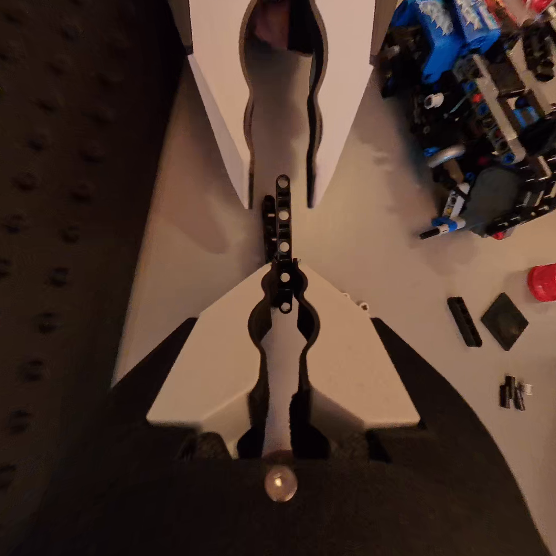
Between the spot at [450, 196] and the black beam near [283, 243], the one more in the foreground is the black beam near [283, 243].
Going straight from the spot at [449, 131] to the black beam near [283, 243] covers 5.9 inches.
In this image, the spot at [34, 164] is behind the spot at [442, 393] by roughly 2.9 inches.
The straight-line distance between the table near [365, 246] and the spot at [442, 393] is 5.5 inches.
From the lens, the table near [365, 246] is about 7.7 inches away.
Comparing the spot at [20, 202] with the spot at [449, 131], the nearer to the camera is the spot at [20, 202].
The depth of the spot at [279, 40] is 6.5 inches.
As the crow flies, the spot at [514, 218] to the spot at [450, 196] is 1.7 inches.
